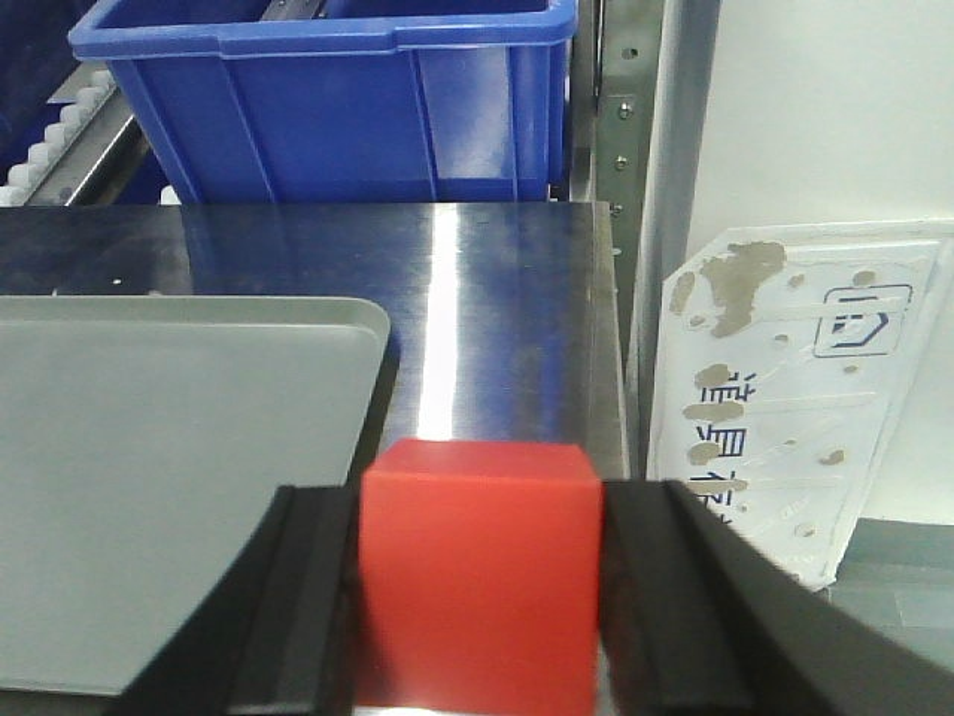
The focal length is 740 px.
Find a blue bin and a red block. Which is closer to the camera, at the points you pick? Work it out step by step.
Blue bin: at (385, 100), depth ≈ 52.6 cm
Red block: at (479, 543), depth ≈ 9.7 cm
Depths: 9.7 < 52.6
Closer to the camera: red block
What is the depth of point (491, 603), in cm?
9.8
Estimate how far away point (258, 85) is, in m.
0.525
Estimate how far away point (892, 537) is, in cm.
114.6
